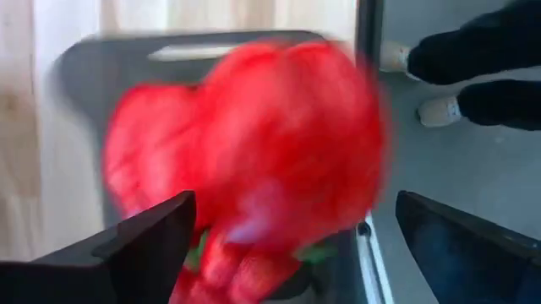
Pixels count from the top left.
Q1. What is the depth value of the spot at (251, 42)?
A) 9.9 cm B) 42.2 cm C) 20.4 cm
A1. C)

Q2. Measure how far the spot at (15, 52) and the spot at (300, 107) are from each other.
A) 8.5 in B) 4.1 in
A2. A)

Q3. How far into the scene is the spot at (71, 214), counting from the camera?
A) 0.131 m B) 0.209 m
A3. B)

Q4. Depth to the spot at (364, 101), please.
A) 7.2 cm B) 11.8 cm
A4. B)

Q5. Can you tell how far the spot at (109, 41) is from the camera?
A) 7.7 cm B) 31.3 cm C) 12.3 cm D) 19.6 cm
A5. D)

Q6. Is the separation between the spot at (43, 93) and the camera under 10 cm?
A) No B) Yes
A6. A)

